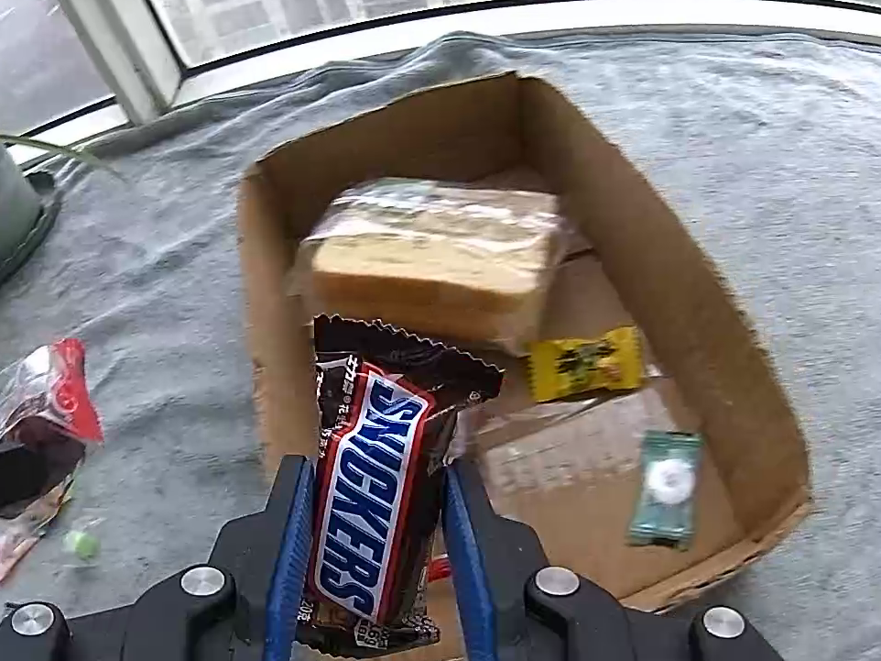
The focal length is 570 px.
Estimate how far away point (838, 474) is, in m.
0.175
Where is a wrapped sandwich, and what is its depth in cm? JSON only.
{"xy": [442, 264], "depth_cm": 22.4}
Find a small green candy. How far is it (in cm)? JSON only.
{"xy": [82, 542], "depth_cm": 25.2}
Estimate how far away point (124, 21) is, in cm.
39.0
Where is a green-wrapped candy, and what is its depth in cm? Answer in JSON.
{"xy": [665, 490], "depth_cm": 18.9}
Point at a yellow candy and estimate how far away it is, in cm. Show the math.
Pixel: (583, 360)
Opposite edges: (581, 338), (591, 398)
Span in the image = √((591 − 581)² + (398 − 338)²) = 61 px
Real span ≈ 2.6 cm
Distance = focal length × real span ÷ span in the image = 570 × 2.6 ÷ 61 = 24.3 cm
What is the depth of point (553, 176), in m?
0.292
